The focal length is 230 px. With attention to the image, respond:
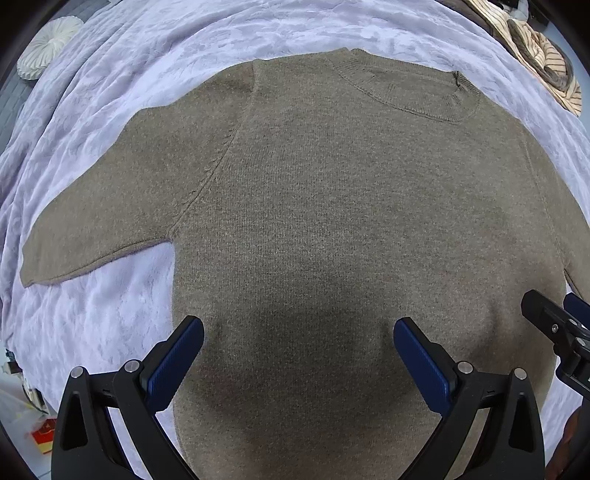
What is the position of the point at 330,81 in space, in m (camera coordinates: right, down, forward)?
(0.045, -0.222, 0.237)

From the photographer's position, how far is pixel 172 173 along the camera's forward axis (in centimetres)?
21.9

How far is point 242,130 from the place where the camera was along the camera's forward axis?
224 mm

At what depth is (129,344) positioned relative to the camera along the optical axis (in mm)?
181

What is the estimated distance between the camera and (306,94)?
9.09 inches

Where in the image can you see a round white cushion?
[48,44]

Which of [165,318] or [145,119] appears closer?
[165,318]

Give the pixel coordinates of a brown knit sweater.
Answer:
(332, 192)

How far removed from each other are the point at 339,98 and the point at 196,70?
24.6 centimetres

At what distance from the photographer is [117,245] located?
0.689 feet

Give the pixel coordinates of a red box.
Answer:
(44, 435)

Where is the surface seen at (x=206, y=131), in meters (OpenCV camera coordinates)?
(-0.106, -0.140, 0.229)

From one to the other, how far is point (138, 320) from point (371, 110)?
0.348 metres

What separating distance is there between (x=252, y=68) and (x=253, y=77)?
0.023 metres

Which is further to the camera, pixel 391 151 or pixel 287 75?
pixel 287 75

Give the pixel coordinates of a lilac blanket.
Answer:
(147, 48)

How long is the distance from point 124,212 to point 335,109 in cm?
27.7

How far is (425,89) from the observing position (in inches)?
9.18

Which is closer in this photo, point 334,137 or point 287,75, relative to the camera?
point 334,137

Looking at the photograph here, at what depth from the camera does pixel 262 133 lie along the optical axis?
219mm

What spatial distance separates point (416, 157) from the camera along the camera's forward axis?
193 millimetres
